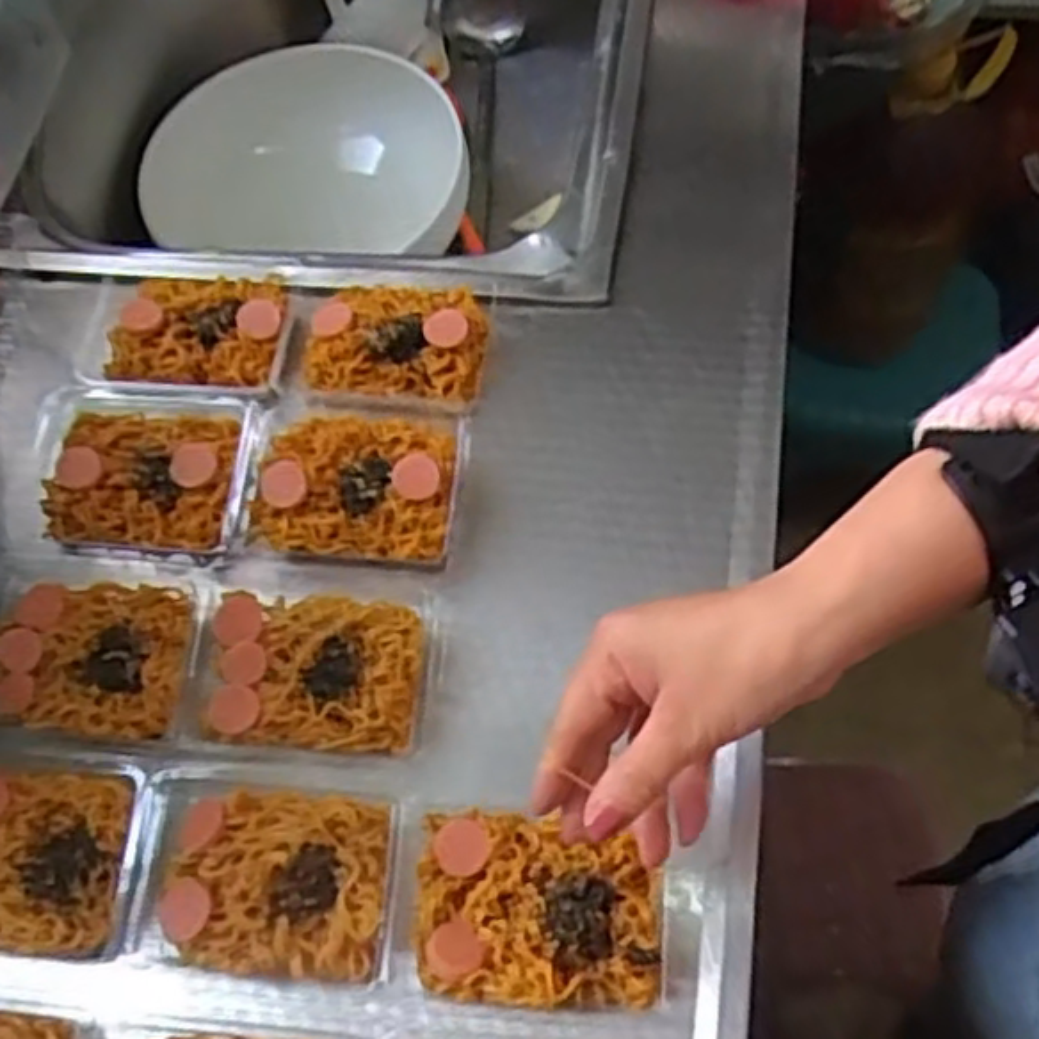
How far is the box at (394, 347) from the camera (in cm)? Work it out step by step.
Opposite edges: (307, 331), (487, 351)
True size ≈ 9.7 cm
Size in pixels = sqrt((487 - 307)^2 + (351 - 331)^2) = 181 px
Focal length ≈ 1110 px
Distance from the camera = focal length * true size / size in pixels = 1110 * 9.7 / 181 = 59.5 cm
